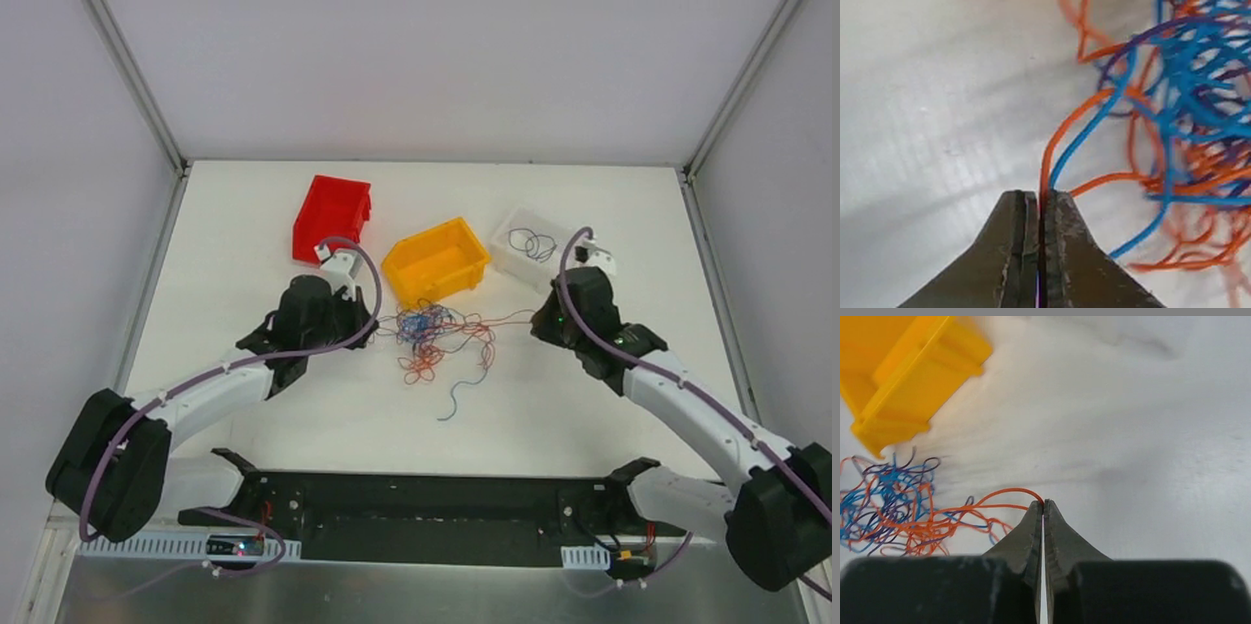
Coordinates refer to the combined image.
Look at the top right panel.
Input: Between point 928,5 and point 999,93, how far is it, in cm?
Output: 4 cm
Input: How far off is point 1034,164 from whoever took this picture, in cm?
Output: 24 cm
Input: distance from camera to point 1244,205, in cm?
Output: 26 cm
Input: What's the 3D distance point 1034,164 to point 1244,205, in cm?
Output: 9 cm
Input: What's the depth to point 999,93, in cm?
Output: 23 cm
